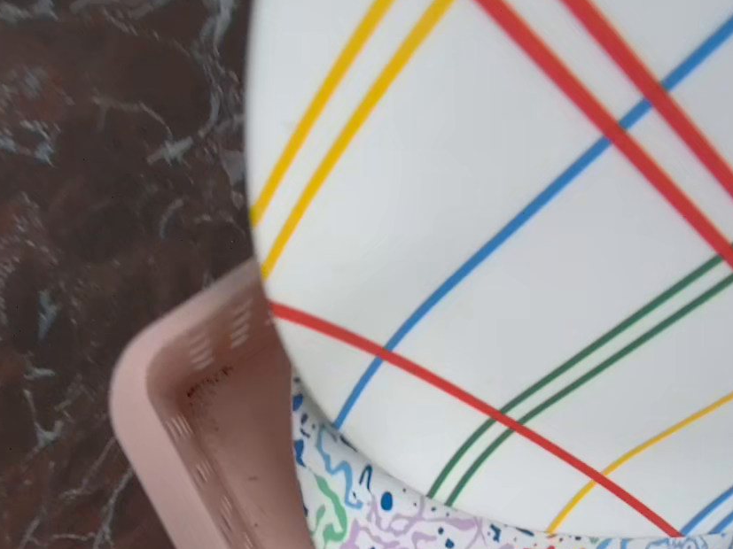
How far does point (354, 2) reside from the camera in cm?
9.3

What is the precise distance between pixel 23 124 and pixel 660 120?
221 millimetres

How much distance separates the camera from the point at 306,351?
0.123 m

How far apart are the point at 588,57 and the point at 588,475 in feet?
0.300

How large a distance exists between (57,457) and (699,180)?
0.209 meters

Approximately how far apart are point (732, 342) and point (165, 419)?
129 mm

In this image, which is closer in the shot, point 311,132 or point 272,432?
point 311,132

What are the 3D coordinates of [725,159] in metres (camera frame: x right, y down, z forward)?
(0.058, -0.016, 0.113)

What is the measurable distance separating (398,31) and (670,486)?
0.398 feet

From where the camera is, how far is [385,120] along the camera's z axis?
0.337 feet

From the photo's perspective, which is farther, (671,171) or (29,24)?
(29,24)

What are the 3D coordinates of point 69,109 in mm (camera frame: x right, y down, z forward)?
(-120, -62, 235)

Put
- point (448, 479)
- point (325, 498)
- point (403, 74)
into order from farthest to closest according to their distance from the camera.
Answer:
point (325, 498)
point (448, 479)
point (403, 74)

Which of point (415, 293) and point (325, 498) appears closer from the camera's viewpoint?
point (415, 293)

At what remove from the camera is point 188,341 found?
0.155 meters

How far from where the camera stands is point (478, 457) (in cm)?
14.3

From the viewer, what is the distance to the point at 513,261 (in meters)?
0.119

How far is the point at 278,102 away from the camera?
9.9 centimetres

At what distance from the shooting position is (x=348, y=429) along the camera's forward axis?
13.6 cm

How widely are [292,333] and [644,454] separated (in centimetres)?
8.8

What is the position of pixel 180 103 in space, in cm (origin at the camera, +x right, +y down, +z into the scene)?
(-7.8, -6.5, 24.7)

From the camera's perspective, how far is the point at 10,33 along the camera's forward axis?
0.772 feet

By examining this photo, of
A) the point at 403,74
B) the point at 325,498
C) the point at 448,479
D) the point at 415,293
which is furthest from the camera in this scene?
the point at 325,498
